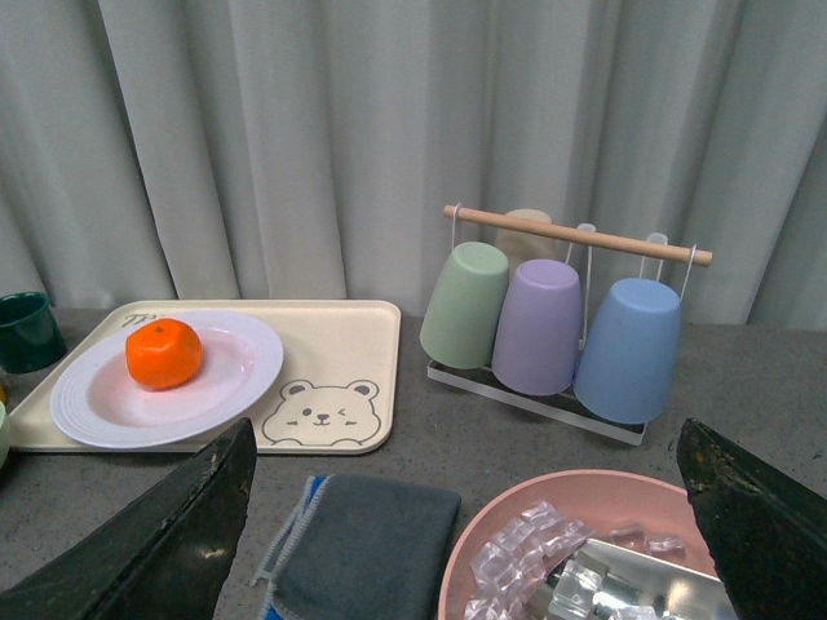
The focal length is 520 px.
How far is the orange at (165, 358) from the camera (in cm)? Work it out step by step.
Real size ≈ 7.4 cm
Edge pixels: (148, 323), (179, 385)
Size in the image = sqrt((179 - 148)^2 + (385 - 323)^2) = 69 px
Depth = focal length * real size / size in the image = 520 * 7.4 / 69 = 55.8 cm
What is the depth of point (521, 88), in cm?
56.5
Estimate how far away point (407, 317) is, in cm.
69.2
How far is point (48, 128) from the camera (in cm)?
56.8
